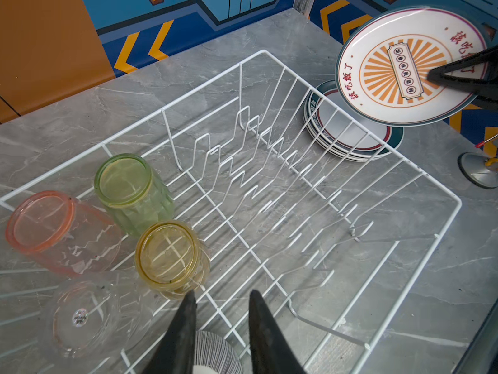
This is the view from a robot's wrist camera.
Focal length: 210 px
To slide the ribbed green tumbler at pixel (125,181) toward the pink tumbler at pixel (41,220), which way do I push it, left or right, from the camera's view?
Answer: Left.
If you counted objects on each side of the photo's vertical midline, which side's count, right or left, would leave out the yellow tumbler at pixel (169,256)?
Answer: Right.
Were the photo reflected across its horizontal midline, where would the yellow tumbler at pixel (169,256) end up, left or right?
Answer: Left.
With only leftward moves allowed in the camera's view, which of the ribbed green tumbler at pixel (125,181) or the pink tumbler at pixel (41,220) should be moved to close the gap between them?
Answer: The ribbed green tumbler.
